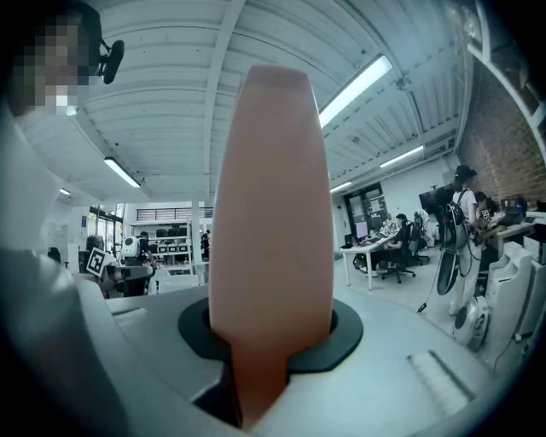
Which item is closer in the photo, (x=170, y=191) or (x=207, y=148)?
(x=207, y=148)

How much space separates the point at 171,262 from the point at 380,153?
6871 millimetres

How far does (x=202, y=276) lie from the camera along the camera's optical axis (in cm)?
348.2

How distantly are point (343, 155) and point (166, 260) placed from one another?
19.282ft

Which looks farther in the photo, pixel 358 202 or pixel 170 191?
pixel 358 202

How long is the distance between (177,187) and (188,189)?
0.351 meters

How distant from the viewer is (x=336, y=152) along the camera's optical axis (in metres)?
2.737

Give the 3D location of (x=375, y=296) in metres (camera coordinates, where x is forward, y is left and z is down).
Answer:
(1.531, -1.657, 1.352)

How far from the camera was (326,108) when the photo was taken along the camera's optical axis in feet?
3.887

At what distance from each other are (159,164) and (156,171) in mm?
341

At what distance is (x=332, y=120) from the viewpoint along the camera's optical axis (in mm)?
1793

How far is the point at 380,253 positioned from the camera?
88.93 inches

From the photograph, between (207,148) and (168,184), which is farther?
(168,184)

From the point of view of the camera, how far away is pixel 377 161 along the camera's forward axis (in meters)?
2.958

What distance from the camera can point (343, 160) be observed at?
10.254 ft

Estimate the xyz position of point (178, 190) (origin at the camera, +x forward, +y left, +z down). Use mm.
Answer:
(3605, 3012, -697)

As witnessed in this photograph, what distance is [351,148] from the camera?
102.31 inches

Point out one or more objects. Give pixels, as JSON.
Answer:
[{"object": "folder", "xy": [268, 213]}]
